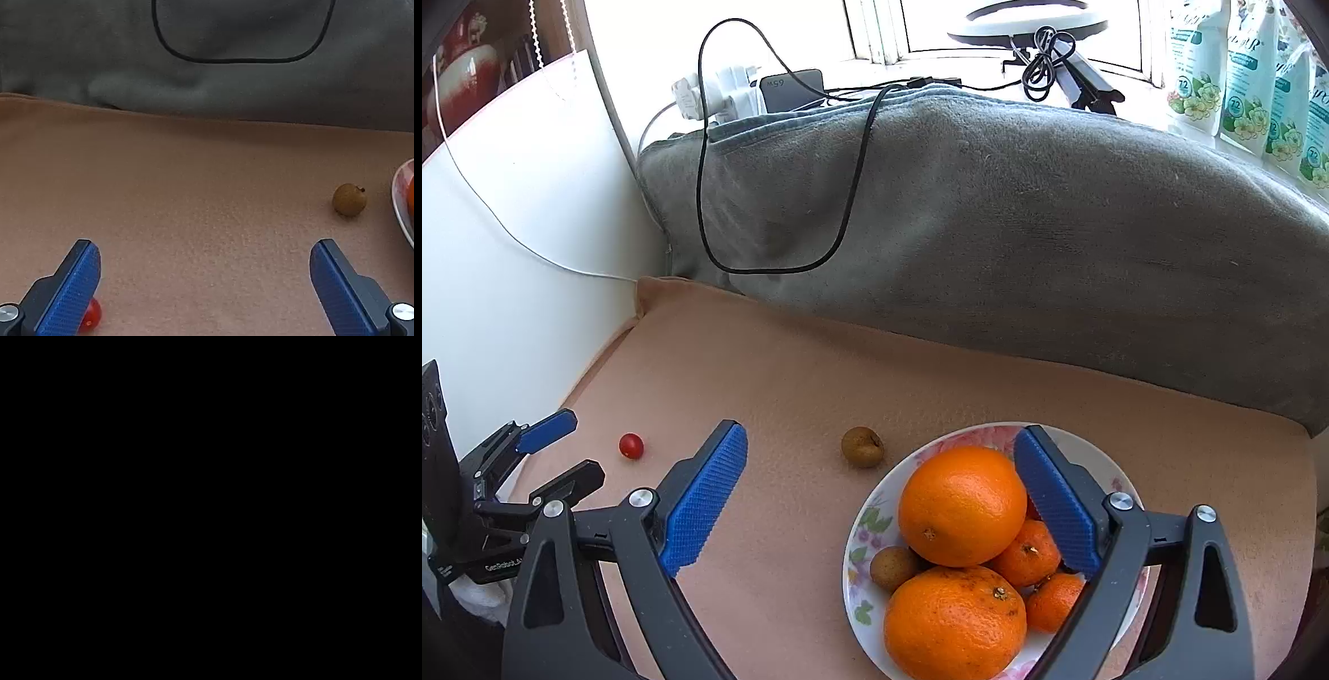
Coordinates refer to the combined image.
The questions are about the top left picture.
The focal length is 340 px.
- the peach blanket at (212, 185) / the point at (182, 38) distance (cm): 13.0
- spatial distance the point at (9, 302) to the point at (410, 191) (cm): 32.2
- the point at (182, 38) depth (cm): 27.9
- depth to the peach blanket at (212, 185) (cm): 28.3
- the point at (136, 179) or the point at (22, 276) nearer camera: point at (22, 276)
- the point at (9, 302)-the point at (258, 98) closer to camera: point at (9, 302)
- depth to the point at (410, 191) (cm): 25.6
